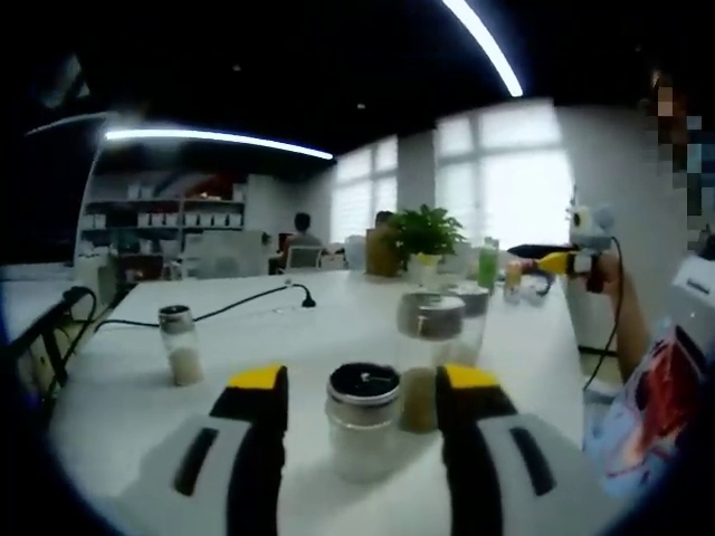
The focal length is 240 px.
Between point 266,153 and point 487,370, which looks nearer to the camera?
point 487,370

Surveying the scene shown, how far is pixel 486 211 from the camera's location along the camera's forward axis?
2353 mm

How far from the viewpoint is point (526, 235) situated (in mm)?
2009

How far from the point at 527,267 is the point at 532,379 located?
0.70 m

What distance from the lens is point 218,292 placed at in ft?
2.24

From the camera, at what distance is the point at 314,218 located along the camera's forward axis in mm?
5064

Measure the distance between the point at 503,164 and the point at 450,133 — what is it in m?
0.86

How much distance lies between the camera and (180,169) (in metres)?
3.52

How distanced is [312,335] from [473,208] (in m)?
2.60

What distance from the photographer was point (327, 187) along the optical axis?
466.9 cm

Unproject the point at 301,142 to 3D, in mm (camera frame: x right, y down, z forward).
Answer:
(-1232, -2385, 3977)

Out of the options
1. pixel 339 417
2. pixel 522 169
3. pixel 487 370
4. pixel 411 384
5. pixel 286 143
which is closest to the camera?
pixel 339 417

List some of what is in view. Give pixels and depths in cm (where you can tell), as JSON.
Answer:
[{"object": "white table", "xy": [279, 335], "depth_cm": 38.7}, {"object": "potted plant", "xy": [425, 237], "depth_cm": 103.1}, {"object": "seasoning bottle", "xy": [363, 430], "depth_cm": 10.9}, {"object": "small bottle", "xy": [179, 347], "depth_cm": 18.7}, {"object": "green bottle", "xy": [488, 266], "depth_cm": 75.8}, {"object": "black cable", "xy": [223, 310]}]

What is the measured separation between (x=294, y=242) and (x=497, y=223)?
2438 mm

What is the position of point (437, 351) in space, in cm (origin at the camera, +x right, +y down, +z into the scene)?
(5.5, 6.5, 16.2)

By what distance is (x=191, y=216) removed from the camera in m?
3.74

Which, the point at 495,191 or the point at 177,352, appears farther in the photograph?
the point at 495,191

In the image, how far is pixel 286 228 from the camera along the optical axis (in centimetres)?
526.0
